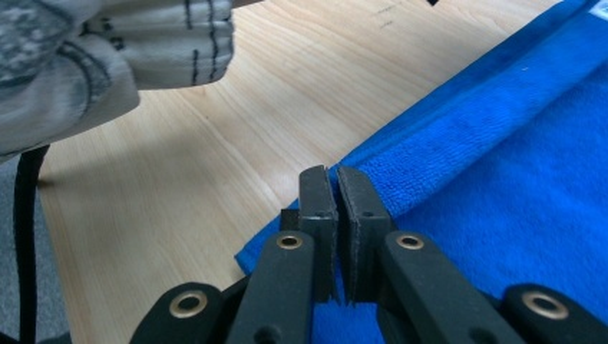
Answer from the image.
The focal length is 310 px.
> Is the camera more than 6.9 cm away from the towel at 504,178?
yes
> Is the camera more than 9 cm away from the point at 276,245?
no
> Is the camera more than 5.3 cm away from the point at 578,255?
yes
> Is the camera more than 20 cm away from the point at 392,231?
no
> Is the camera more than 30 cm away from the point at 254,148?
no
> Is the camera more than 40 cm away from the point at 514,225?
no
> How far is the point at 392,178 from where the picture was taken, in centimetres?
Looking through the camera, the point at 392,178 is about 12.9 cm away.
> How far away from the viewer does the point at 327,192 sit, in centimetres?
The photo places the point at 327,192 at a depth of 8.9 cm.
